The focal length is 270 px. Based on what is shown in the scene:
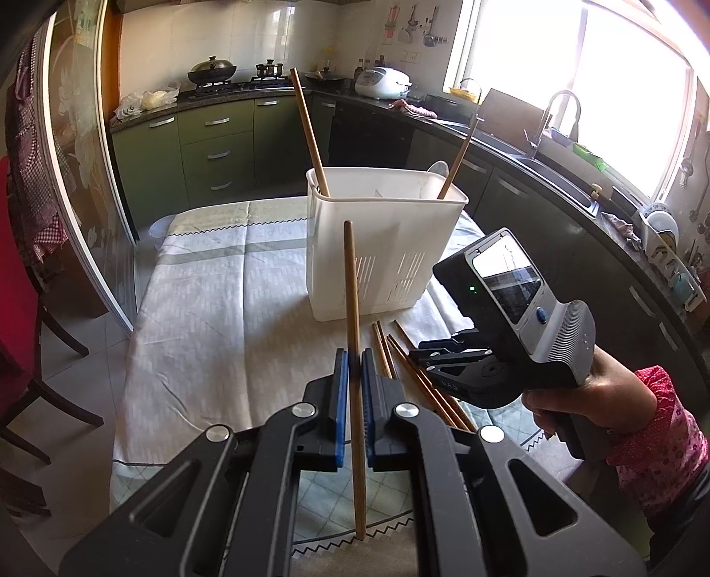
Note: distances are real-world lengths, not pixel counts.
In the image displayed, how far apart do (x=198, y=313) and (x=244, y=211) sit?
22.8 cm

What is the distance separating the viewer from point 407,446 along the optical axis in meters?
0.069

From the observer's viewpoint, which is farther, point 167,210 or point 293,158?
point 293,158

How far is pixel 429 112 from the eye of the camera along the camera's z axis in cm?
104.6

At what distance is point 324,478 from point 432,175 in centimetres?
30.7

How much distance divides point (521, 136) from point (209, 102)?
1643 millimetres

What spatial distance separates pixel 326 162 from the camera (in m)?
1.601

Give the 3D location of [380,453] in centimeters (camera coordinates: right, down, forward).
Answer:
(0.8, 4.5, 6.6)

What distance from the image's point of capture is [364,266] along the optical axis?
25.3 centimetres

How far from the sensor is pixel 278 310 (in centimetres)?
30.9

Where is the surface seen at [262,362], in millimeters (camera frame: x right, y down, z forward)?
(-92, 73, 261)

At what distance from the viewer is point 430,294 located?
1.189ft

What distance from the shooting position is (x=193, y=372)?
23.7cm

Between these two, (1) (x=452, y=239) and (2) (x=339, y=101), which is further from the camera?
(2) (x=339, y=101)

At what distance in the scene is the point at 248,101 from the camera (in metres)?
1.227

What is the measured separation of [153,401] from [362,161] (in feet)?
4.653

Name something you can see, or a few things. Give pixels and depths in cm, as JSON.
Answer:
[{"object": "white utensil caddy", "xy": [381, 249], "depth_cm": 24.1}, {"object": "pale tablecloth", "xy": [208, 311], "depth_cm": 29.1}]

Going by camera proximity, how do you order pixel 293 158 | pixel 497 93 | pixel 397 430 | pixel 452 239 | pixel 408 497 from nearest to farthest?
pixel 397 430
pixel 408 497
pixel 452 239
pixel 497 93
pixel 293 158
